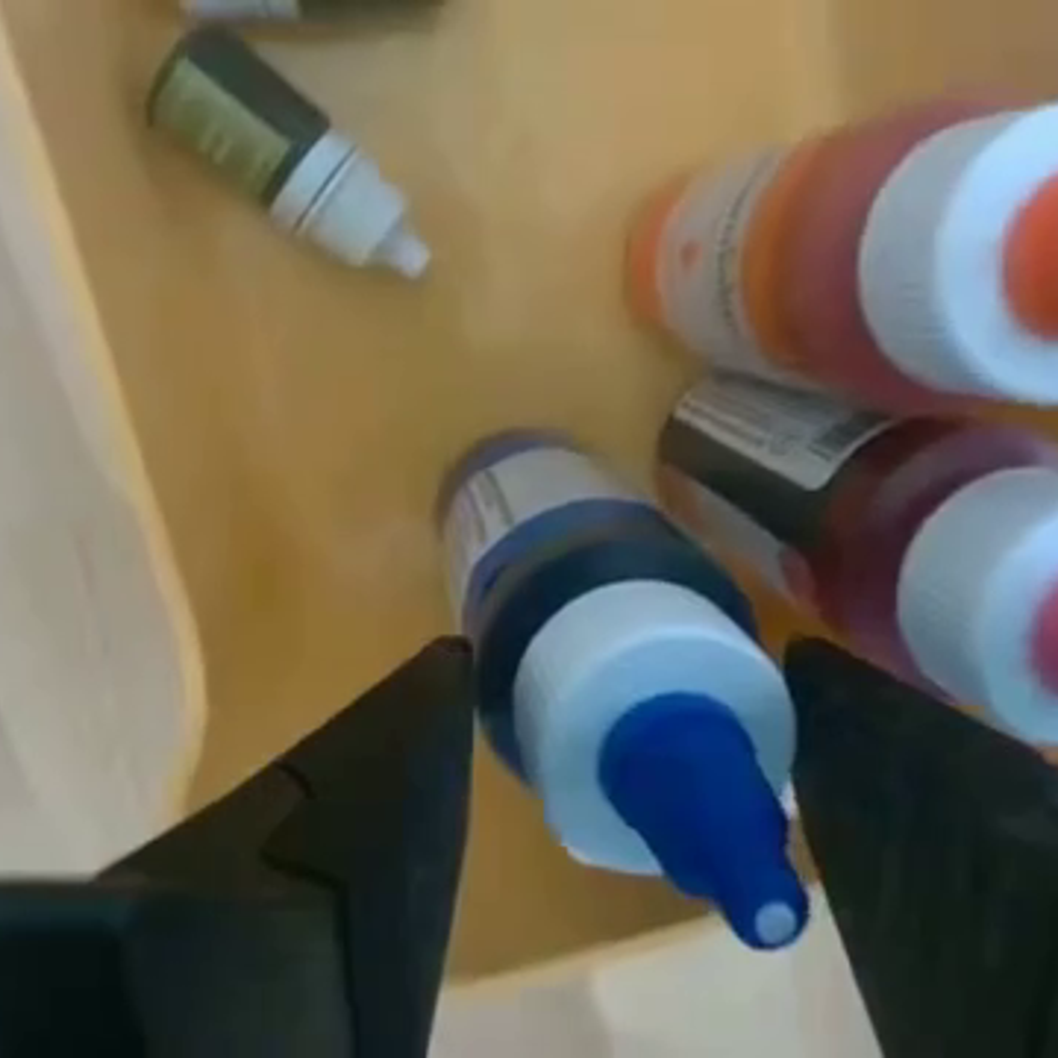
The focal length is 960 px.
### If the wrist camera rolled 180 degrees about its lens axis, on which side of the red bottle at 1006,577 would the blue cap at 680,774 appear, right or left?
Right.

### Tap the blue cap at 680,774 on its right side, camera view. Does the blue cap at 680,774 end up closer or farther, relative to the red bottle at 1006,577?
Farther.

